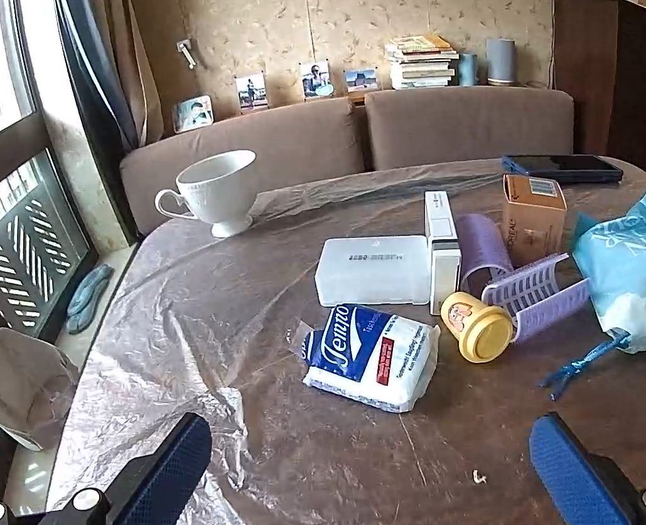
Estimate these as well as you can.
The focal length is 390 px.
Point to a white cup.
216,198
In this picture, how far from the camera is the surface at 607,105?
124.5cm
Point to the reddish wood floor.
not in frame
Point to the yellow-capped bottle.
476,325
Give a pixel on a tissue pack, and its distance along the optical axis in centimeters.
370,357, 20.1cm
